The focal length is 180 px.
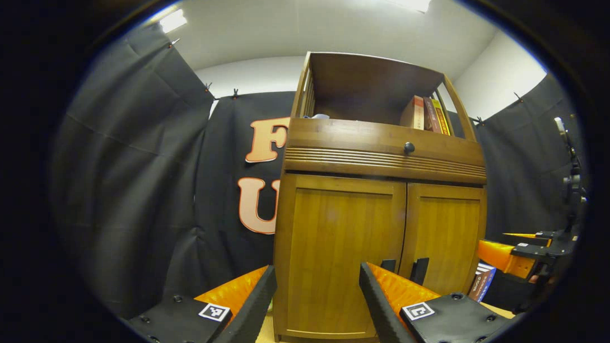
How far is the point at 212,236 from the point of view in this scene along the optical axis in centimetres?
83.2

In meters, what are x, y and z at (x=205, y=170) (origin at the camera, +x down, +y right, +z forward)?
(-0.020, -0.574, 0.918)

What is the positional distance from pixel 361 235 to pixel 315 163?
0.668ft

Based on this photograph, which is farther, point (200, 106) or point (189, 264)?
point (200, 106)

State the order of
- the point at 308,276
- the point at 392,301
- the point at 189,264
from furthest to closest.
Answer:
1. the point at 189,264
2. the point at 308,276
3. the point at 392,301

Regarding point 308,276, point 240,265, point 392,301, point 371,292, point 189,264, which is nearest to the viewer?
point 392,301

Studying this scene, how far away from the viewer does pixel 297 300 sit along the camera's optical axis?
0.312 meters

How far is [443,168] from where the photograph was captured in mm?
361

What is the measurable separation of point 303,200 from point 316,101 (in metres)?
0.688

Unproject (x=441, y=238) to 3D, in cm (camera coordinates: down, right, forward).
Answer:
(17.8, 33.2, 31.3)

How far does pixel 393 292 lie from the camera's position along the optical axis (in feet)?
0.261

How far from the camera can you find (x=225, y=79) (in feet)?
4.481

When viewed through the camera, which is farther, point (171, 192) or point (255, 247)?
point (255, 247)

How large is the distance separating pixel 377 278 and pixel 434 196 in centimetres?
36.0

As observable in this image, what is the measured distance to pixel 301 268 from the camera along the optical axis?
1.094ft

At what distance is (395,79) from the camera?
2.118 ft

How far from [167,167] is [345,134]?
830mm

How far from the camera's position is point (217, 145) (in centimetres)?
99.0

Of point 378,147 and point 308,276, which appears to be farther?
point 378,147

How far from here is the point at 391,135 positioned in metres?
0.404

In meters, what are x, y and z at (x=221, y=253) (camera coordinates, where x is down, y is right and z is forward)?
(0.501, -0.475, 0.821)

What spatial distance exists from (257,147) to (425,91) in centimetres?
96.2

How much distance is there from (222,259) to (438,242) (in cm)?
100.4
